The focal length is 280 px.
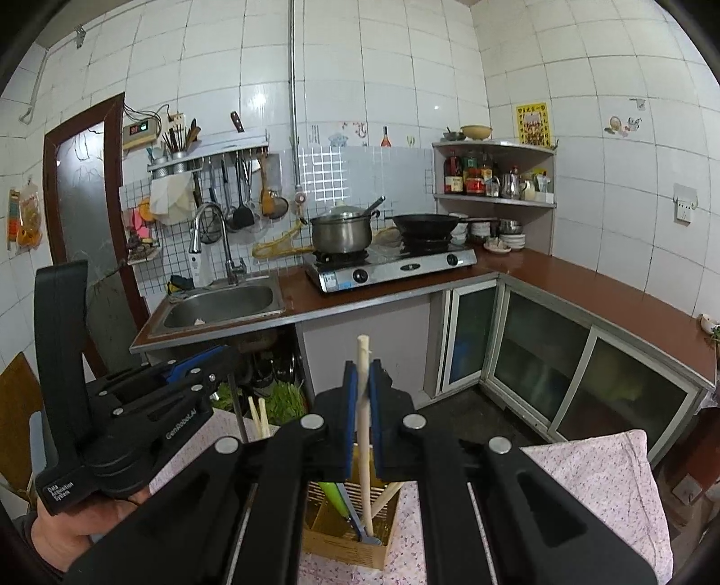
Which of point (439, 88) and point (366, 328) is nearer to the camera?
point (366, 328)

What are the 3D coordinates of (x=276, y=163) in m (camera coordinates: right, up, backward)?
(-0.398, 0.625, -1.160)

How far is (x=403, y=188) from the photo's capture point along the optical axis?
1494 millimetres

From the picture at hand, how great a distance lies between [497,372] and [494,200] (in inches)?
36.69

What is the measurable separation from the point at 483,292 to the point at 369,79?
128.7 cm

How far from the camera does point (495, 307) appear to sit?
122.5cm

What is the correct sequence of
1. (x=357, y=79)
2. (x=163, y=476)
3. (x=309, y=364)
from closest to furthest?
(x=163, y=476) → (x=309, y=364) → (x=357, y=79)

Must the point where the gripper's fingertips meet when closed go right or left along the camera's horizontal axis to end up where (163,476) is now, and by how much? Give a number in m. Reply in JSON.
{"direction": "left", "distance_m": 0.333}

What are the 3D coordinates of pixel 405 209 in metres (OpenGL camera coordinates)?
(0.260, 0.498, -1.545)

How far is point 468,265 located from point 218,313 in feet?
3.714

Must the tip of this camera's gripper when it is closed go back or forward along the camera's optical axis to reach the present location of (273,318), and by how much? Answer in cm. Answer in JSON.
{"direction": "forward", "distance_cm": 72.4}

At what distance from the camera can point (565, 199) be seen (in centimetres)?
120.1

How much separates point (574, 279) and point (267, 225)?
1511 mm

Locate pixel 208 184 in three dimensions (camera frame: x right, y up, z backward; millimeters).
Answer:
(-718, 521, -1086)

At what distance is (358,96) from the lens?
1.212m

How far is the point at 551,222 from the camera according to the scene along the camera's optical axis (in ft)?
4.374

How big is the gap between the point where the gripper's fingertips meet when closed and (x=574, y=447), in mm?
480

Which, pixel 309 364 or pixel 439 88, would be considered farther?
pixel 439 88

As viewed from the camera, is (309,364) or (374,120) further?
(374,120)

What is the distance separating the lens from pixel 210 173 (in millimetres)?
1065

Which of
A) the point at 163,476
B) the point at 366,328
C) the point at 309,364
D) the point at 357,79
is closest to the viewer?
the point at 163,476

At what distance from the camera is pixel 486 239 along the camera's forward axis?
155.0cm

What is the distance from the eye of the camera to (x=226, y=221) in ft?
3.611

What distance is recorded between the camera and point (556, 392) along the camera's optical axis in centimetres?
94.6

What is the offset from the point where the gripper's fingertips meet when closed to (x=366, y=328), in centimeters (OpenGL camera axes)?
(2.1, -9.0, -93.8)

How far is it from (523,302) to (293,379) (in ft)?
3.685

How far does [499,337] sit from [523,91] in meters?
1.548
